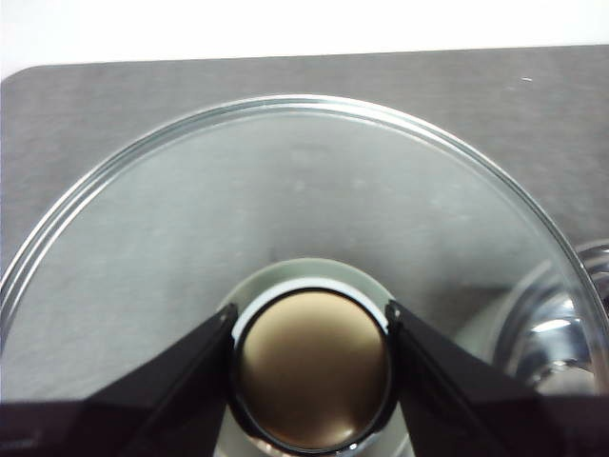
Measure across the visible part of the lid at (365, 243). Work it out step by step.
Real span ≈ 20.5 cm
Endpoints: (20, 249), (564, 241)
Apparent span = sqrt((564 - 20)^2 + (249 - 241)^2) = 544 px
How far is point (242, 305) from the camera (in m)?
0.119
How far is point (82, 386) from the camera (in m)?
0.370
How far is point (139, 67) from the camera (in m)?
0.573
